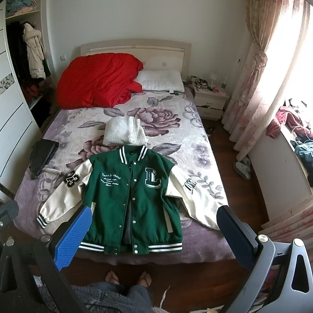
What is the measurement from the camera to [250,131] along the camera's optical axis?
1.432 meters

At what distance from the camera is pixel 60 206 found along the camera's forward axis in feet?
2.252

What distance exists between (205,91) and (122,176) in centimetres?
152.8

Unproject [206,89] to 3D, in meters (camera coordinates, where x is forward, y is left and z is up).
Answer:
(1.767, -0.646, 0.893)

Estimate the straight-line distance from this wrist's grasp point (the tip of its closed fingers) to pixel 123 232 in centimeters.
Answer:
64.0

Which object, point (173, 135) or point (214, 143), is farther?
point (214, 143)

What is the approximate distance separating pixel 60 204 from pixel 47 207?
10.1 cm

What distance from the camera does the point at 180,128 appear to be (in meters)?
1.223

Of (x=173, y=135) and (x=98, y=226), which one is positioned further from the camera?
(x=173, y=135)

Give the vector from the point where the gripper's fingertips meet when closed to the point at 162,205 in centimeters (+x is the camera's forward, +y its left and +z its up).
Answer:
(63.2, -2.8, -21.5)

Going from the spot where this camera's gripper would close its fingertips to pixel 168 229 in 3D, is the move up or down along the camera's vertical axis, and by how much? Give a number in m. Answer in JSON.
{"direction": "down", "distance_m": 0.316}

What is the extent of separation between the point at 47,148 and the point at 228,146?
6.317 feet

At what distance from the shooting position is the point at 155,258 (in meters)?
0.651

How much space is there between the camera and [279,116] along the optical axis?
1.107 m

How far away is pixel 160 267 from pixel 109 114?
1.330 meters

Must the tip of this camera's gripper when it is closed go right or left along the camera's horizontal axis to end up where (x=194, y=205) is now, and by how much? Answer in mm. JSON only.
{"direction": "right", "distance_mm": 206}

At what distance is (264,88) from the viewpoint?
3.810 feet

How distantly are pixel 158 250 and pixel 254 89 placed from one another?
5.472 ft

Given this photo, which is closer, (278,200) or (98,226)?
(98,226)

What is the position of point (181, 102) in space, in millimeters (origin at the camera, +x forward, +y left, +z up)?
(1469, -252, 554)

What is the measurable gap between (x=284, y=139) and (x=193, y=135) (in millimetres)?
914

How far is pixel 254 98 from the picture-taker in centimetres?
127.6

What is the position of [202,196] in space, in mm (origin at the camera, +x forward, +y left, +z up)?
(827, -264, -231)

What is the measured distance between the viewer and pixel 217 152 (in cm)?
167.8

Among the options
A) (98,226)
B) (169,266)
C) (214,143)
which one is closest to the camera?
(98,226)

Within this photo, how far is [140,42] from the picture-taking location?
1.431 meters

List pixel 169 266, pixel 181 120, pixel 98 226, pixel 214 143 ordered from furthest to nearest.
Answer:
pixel 214 143 → pixel 181 120 → pixel 169 266 → pixel 98 226
